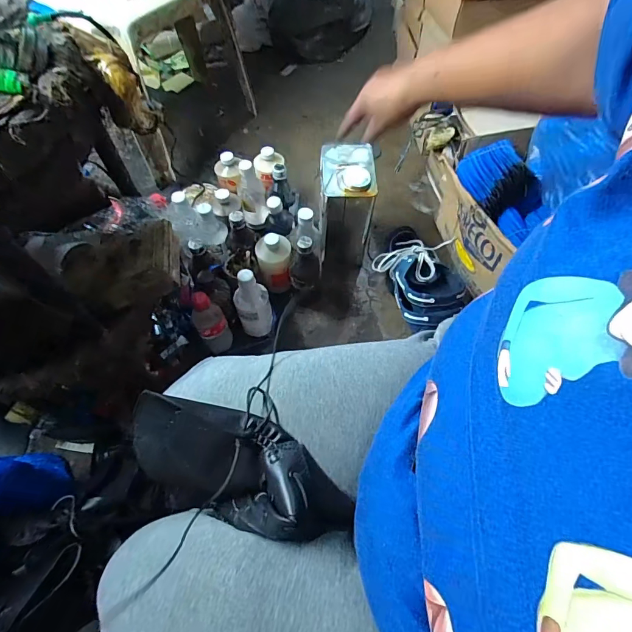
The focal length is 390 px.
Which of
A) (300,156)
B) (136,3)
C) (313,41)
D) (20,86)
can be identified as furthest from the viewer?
(313,41)

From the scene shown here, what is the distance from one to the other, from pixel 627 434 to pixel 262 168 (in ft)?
2.970

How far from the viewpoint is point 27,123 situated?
1.121 ft

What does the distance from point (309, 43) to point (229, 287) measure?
3.470ft

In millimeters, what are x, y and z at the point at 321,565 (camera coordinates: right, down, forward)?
(4, 186, 293)

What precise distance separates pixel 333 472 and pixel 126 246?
0.431 meters

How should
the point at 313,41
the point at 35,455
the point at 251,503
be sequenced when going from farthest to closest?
1. the point at 313,41
2. the point at 35,455
3. the point at 251,503

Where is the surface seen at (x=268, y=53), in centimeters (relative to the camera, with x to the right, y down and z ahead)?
(-16.3, -90.5, 135.9)

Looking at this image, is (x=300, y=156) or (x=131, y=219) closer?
(x=131, y=219)

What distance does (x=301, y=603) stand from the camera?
272mm

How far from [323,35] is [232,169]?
784 millimetres

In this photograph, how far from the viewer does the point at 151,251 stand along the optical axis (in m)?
0.545

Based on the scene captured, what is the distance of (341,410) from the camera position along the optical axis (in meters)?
0.329

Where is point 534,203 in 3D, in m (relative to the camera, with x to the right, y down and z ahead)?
(0.438, -0.226, 0.790)

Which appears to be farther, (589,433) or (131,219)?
(131,219)

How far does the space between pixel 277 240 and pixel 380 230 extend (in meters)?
0.330

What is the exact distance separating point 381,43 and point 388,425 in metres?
1.639

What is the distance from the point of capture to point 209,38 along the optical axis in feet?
4.423

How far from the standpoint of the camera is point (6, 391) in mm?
514

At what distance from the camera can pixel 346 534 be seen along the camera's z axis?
1.065 ft

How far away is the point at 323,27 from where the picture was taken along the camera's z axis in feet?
4.341

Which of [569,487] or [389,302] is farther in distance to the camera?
[389,302]

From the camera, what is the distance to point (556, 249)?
0.166 meters
